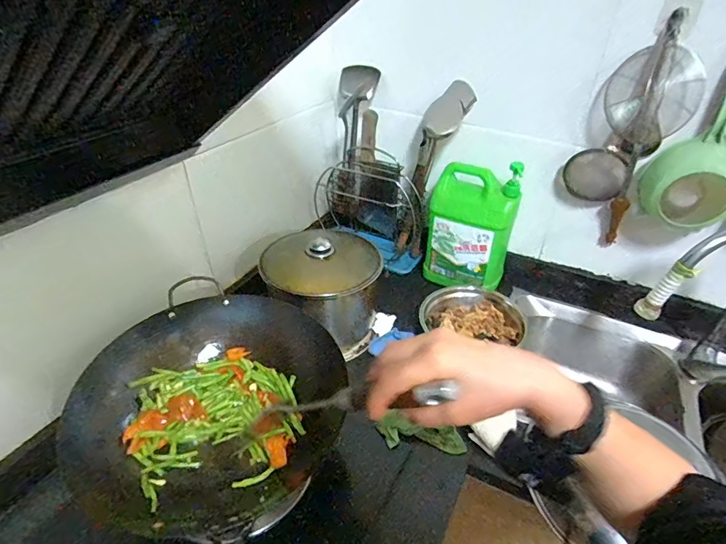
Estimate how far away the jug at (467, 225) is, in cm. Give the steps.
Endpoints: (473, 165), (473, 286)
True size ≈ 27.3 cm
Size in the image = 286 − 165 = 121 px
Focal length ≈ 430 px
Depth = focal length × true size / size in the image = 430 × 27.3 / 121 = 97.0 cm
